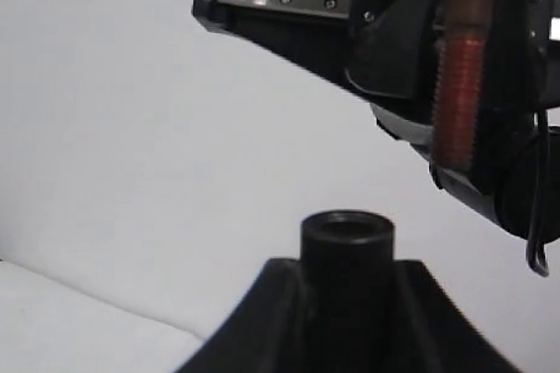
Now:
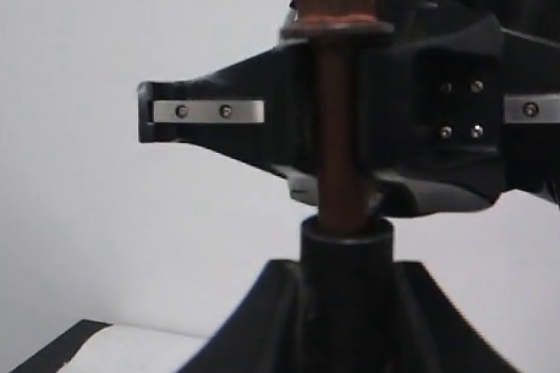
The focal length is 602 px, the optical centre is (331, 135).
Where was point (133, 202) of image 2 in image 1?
[61, 141]
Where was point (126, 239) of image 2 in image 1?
[42, 176]
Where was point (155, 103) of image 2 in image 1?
moved
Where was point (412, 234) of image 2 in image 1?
hidden
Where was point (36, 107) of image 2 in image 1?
out of view
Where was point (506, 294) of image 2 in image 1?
hidden
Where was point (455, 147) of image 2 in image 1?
moved
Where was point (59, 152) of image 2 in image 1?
out of view
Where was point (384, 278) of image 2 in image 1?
on the gripper
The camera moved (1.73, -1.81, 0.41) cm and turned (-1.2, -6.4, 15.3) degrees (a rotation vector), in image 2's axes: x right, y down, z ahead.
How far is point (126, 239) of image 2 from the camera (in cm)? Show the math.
Match in image 1: (42, 176)
Lens distortion: small
With the camera's turn undone = (42, 176) rotated by (1.2, 6.4, -15.3) degrees = (139, 225)
Disparity in y = 225 - 239 = -14 px
Pixels from centre = 225 - 135 = 90 px
Depth = (focal length * move down - pixels from centre * move ahead) / disparity = (602 * (-1.81) - 90 * 0.41) / (-14) = (-1089.62 - 36.9) / (-14) = -1126.52 / (-14) = 80.5 cm
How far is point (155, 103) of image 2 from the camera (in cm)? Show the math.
Match in image 1: it moved, so can't triangulate
Estimated depth ≈ 18.7 cm
